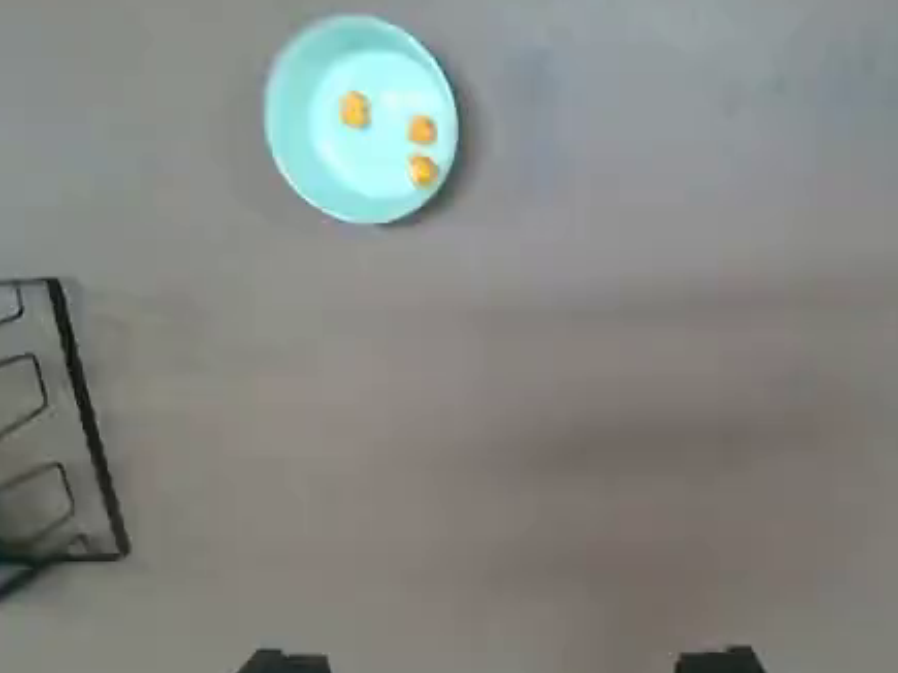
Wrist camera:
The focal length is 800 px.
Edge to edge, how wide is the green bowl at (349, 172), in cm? 11.9 centimetres or so.
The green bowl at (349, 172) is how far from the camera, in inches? Roughly 21.1 inches from the viewpoint.
